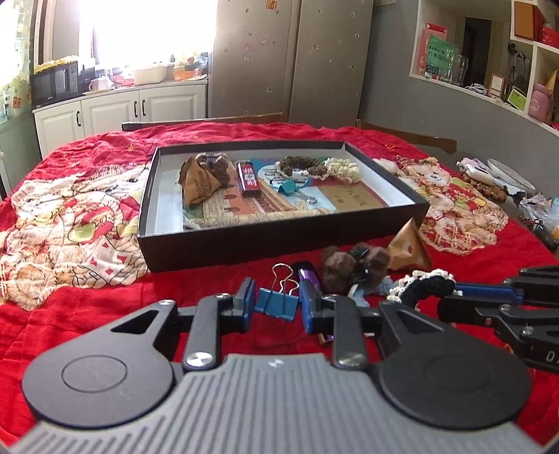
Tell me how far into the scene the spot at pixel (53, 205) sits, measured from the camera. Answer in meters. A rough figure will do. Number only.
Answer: 0.27
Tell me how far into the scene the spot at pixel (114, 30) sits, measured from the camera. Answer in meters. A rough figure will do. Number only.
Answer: 1.36
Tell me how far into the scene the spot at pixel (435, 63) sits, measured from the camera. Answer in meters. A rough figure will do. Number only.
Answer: 0.94
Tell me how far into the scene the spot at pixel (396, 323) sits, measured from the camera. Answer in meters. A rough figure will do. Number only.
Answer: 0.08
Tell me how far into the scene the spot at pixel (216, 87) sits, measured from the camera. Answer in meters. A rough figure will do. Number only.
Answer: 1.22
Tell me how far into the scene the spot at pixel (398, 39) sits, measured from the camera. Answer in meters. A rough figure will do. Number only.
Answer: 1.11
